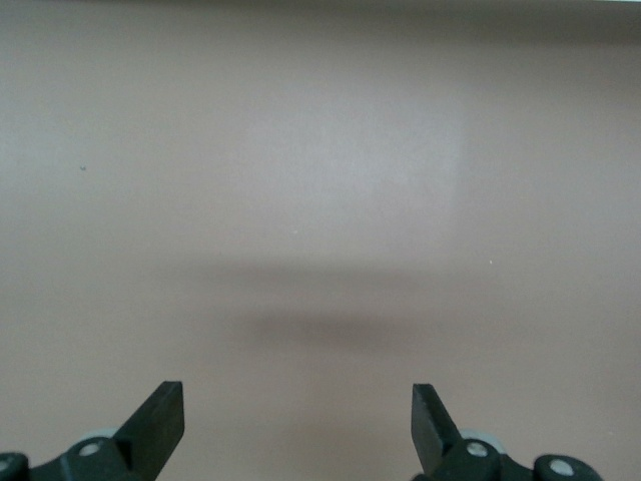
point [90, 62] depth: 53 cm.
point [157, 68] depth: 53 cm.
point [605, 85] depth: 51 cm.
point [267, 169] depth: 53 cm.
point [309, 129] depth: 53 cm.
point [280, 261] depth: 54 cm.
